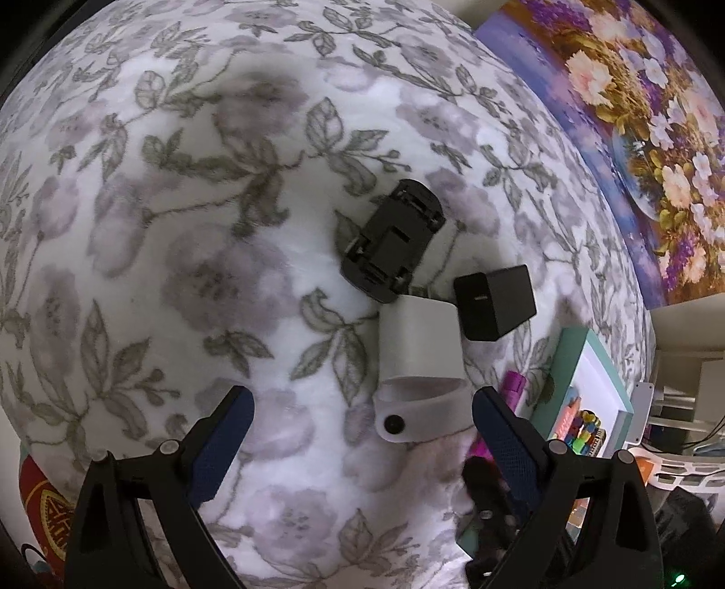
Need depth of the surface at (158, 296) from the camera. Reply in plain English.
The distance from the camera to the surface at (158, 296) is 11.7 cm.
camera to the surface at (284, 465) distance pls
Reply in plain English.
The distance from the camera to the surface at (284, 465) is 13.5 cm.
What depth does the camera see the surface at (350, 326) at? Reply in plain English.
Along the camera's viewing axis, the surface at (350, 326) is 15.0 cm out.
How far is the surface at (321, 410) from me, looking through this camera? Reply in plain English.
The surface at (321, 410) lies at roughly 14.3 cm from the camera.
